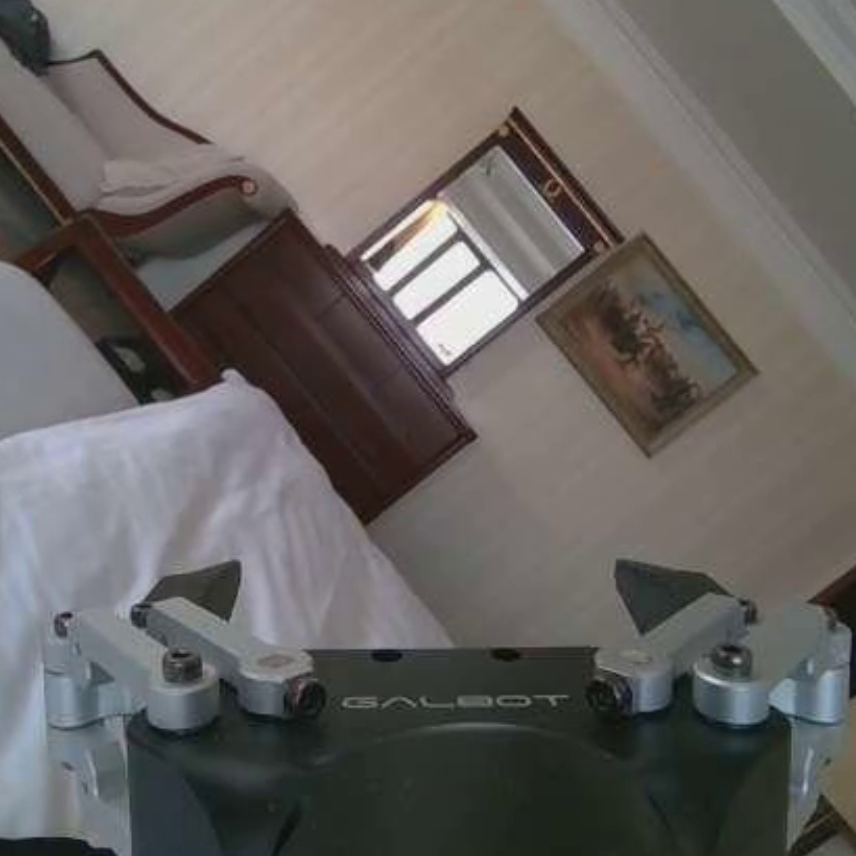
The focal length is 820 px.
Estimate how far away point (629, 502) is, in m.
3.72
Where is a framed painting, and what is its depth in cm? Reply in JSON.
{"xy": [635, 330], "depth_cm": 366.5}
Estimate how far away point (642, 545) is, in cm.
371.9
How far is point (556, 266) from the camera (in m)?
3.63
